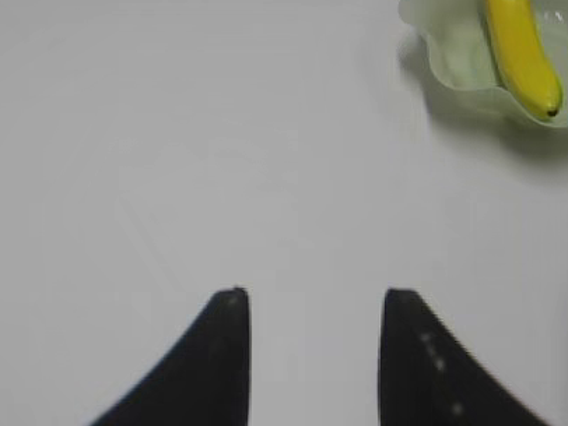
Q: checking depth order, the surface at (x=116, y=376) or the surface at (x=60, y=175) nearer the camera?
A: surface at (x=116, y=376)
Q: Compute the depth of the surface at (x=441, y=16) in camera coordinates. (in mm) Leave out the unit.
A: 524
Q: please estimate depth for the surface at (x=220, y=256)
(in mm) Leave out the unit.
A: 416
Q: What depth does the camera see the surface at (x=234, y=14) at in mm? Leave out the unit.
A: 564
